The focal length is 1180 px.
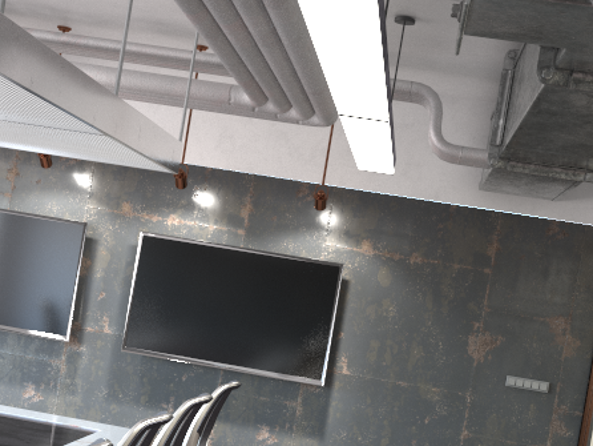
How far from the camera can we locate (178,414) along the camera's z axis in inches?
204

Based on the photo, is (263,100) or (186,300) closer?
(263,100)

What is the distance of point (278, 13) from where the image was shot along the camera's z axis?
4861 mm

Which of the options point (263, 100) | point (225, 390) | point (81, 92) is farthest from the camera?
point (263, 100)

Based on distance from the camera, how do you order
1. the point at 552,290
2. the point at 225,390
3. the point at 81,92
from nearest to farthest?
1. the point at 81,92
2. the point at 225,390
3. the point at 552,290

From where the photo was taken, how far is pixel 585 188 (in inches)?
357

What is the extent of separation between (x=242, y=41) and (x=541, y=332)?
437 centimetres

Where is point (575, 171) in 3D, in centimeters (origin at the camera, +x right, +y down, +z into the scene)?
(165, -30, 711)

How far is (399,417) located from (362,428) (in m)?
0.30

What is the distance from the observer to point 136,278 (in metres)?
9.21

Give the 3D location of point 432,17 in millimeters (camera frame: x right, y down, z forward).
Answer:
(770, -1155, 6853)

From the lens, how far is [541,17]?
149 inches

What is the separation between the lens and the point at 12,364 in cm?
938

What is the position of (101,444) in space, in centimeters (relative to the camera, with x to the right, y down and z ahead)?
(-58, 66, 348)

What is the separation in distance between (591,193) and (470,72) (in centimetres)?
157

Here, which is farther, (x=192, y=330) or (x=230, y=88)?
(x=192, y=330)

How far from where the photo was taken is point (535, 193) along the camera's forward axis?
28.8 ft

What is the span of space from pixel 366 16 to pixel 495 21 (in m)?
0.91

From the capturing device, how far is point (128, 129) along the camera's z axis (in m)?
6.01

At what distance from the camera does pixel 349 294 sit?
30.1 ft

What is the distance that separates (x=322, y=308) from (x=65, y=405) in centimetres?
222

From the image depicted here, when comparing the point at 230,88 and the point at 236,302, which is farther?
the point at 236,302

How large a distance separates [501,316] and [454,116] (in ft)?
5.15
